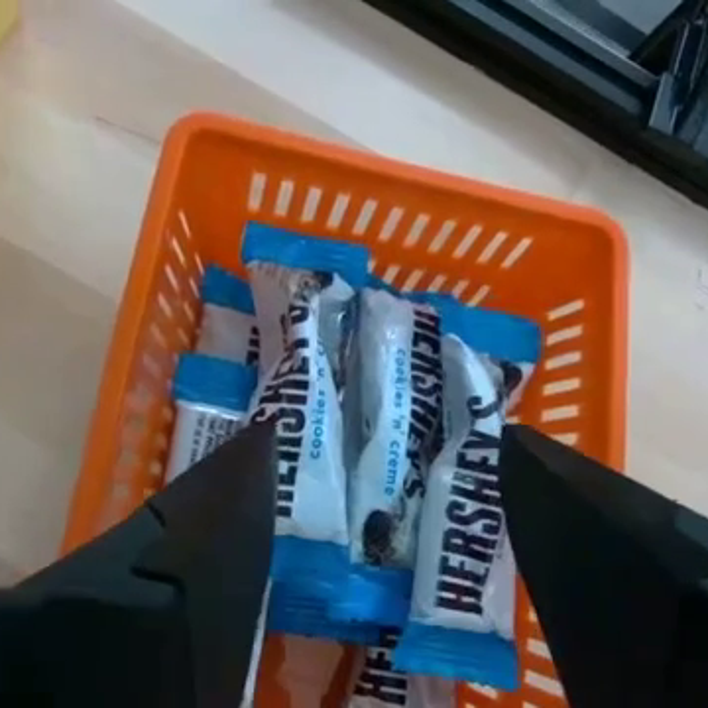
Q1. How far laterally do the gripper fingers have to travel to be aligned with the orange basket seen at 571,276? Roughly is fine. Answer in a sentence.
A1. The off-center distance of the orange basket seen at 571,276 from the gripper centerline is 5 cm right.

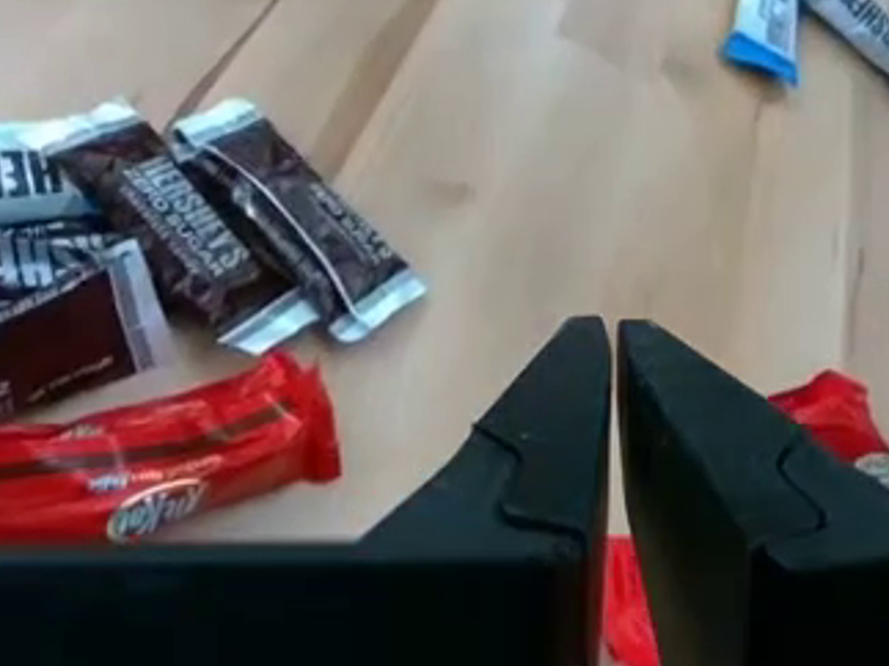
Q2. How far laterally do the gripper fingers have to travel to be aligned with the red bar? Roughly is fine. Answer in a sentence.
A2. The off-center distance of the red bar from the gripper centerline is 10 cm left.

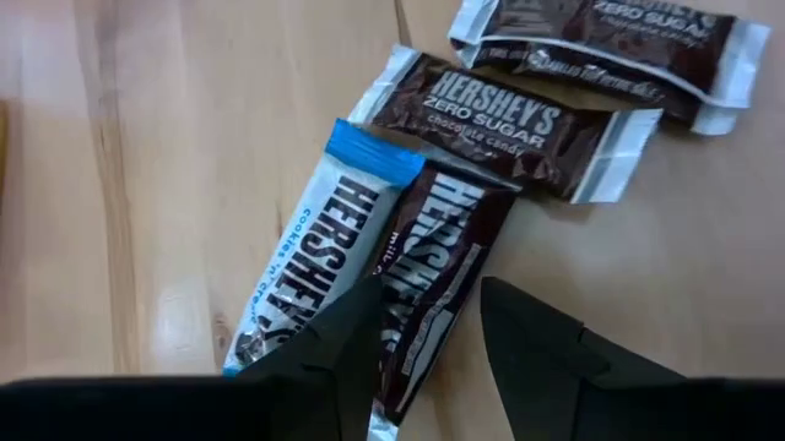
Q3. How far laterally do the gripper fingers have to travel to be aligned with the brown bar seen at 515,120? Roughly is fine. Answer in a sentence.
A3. The off-center distance of the brown bar seen at 515,120 from the gripper centerline is 2 cm right.

